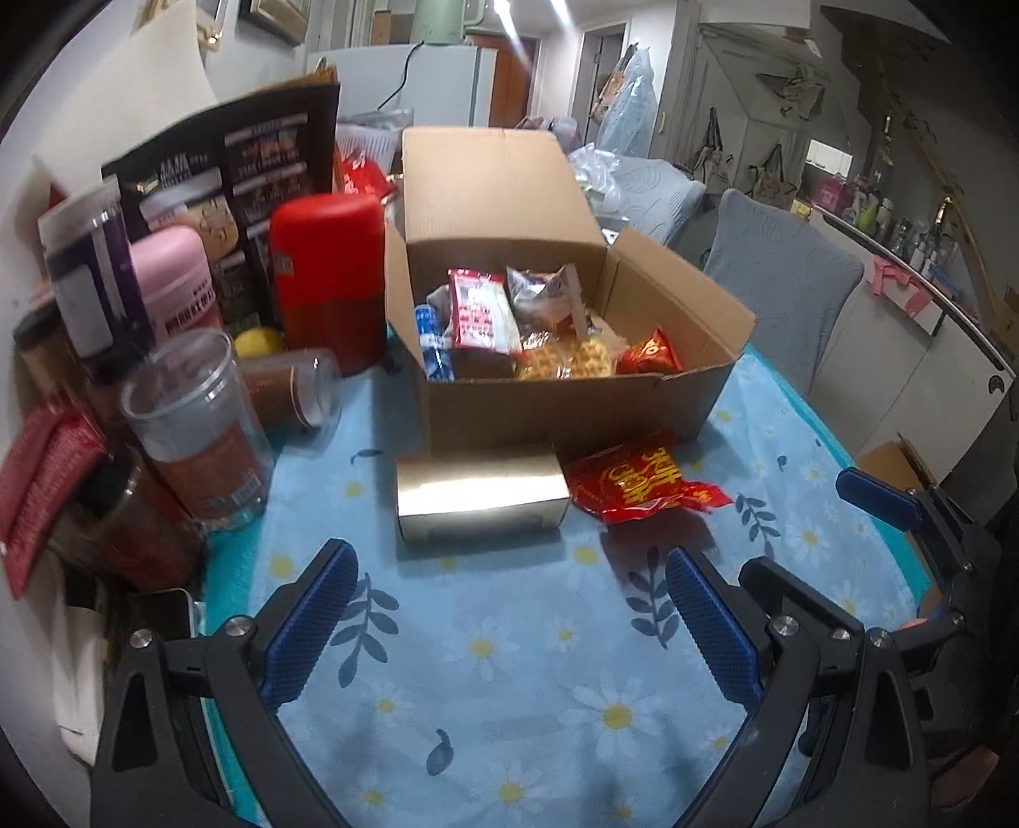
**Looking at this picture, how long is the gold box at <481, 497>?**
9.8 centimetres

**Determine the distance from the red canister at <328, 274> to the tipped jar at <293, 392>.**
9.8 centimetres

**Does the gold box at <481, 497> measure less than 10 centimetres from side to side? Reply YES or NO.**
YES

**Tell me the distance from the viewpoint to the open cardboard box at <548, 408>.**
23.2 centimetres

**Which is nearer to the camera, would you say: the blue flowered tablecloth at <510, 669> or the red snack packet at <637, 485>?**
the blue flowered tablecloth

